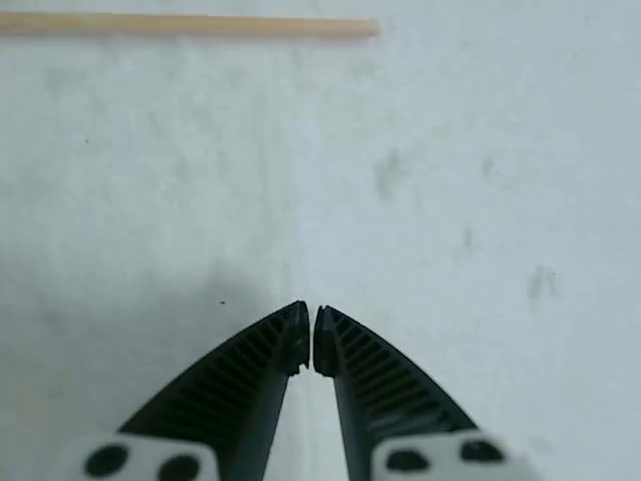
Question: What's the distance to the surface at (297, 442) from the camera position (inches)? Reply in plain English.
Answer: Seen from the camera, the surface at (297, 442) lies at a depth of 5.6 inches.

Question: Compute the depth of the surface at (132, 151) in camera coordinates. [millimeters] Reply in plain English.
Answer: Along the camera's viewing axis, the surface at (132, 151) is 139 millimeters out.

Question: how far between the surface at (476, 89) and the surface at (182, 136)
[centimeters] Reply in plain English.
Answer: From the surface at (476, 89) to the surface at (182, 136) it is 11.8 centimeters.

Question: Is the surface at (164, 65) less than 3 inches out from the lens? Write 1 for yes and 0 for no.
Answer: 0

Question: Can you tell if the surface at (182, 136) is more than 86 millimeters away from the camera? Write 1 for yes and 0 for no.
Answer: 1

